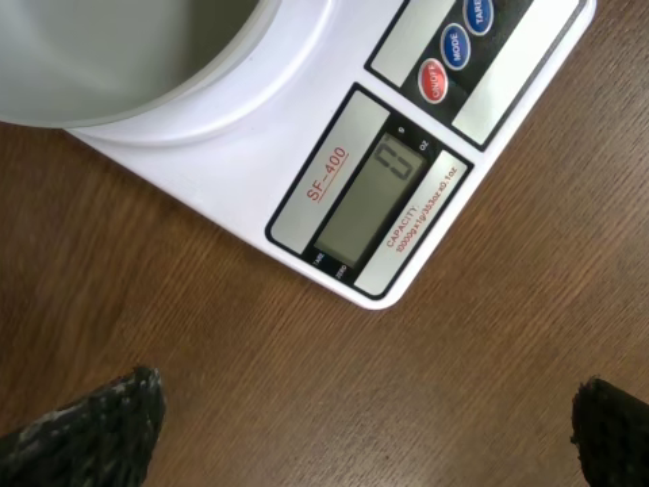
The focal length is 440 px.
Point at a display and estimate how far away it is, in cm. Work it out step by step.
Pixel: (386, 177)
Edges: (334, 256), (407, 146)
Apparent size = √((407 − 334)² + (256 − 146)²) = 132 px
Physical size ≈ 5.1 cm
Depth = focal length × physical size / apparent size = 440 × 5.1 / 132 = 17.0 cm
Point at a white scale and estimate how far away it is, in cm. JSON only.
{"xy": [331, 149], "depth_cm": 16.6}
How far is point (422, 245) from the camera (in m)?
0.179
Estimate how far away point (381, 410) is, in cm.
21.2
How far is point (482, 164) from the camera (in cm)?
17.3
